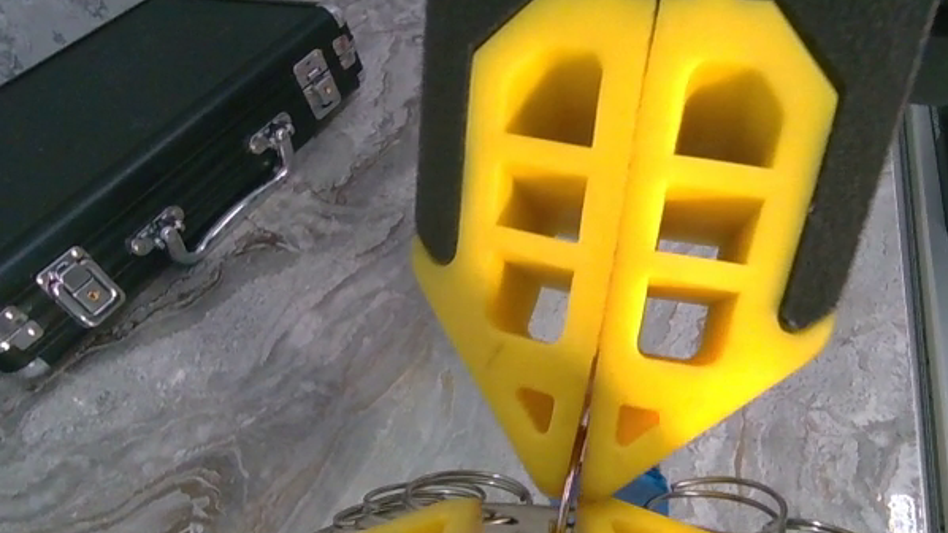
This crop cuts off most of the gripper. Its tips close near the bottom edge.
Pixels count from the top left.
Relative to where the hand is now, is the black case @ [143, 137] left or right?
left
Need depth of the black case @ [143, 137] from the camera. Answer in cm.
35.0
